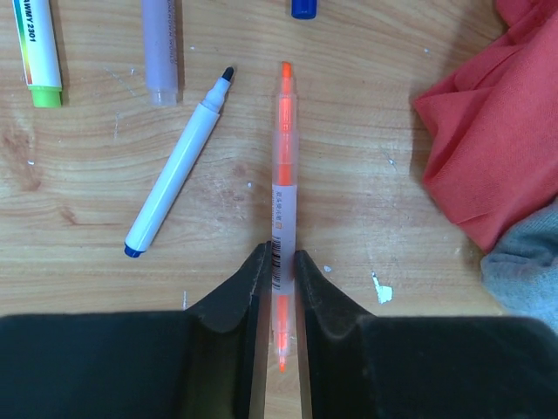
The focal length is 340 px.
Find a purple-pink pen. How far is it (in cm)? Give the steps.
Position in the image: (159, 21)
Opposite edges: (144, 53), (176, 52)
Size in pixels = sqrt((176 - 144)^2 + (53 - 52)^2) = 32 px
Real size: about 1.1 cm
Distance = focal length * real size / size in pixels = 340 * 1.1 / 32 = 11.7 cm
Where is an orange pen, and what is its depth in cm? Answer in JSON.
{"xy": [285, 135], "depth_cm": 13.0}
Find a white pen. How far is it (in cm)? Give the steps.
Position in the image: (204, 118)
Opposite edges: (129, 256), (231, 67)
Size in pixels = sqrt((231 - 129)^2 + (256 - 67)^2) = 215 px
Real size: about 8.7 cm
Distance = focal length * real size / size in pixels = 340 * 8.7 / 215 = 13.8 cm
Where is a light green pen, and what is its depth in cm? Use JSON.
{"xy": [33, 19], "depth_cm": 11.8}
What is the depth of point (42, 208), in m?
0.148
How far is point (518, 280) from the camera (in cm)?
12.5
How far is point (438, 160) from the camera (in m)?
0.124
